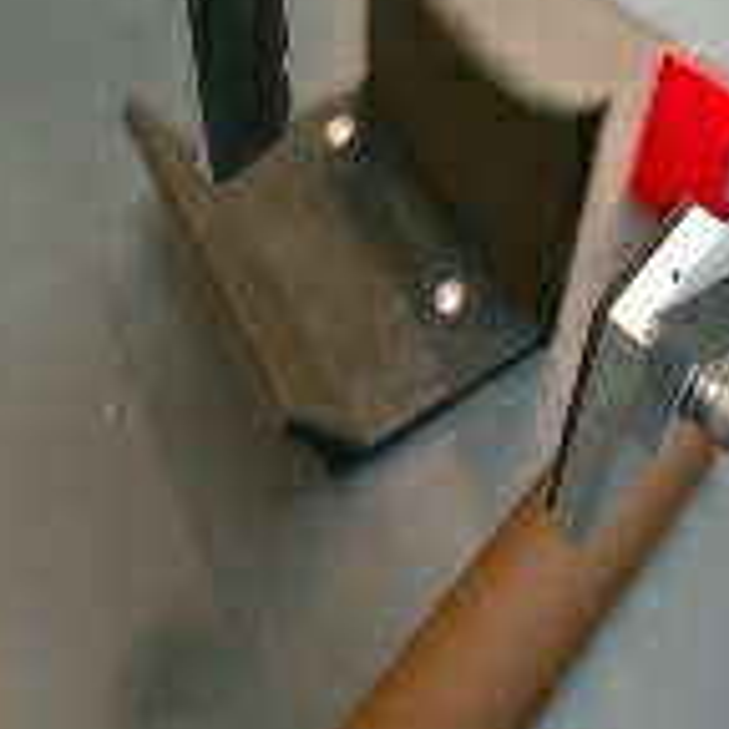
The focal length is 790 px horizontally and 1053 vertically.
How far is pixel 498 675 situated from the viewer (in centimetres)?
19.5

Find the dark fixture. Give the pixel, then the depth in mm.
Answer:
(387, 230), 291 mm

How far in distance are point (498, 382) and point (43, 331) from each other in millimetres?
159

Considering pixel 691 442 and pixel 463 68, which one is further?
pixel 463 68

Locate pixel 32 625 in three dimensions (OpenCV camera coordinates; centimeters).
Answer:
(-9.6, 5.7, 22.4)

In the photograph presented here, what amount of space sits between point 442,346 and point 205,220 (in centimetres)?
8.4

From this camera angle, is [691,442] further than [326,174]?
No

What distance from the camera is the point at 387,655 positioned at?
8.69 inches

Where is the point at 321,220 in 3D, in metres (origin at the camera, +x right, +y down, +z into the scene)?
(-0.016, -0.039, 0.293)

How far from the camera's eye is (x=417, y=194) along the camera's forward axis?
0.30m

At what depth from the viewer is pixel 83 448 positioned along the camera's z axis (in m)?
0.25

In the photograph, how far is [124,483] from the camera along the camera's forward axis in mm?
248

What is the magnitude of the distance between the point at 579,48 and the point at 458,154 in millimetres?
106

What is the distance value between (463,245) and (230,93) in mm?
130

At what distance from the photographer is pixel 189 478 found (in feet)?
0.82

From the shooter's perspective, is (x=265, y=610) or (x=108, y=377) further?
(x=108, y=377)

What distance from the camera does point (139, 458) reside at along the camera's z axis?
0.827ft

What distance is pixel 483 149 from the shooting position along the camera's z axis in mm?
270
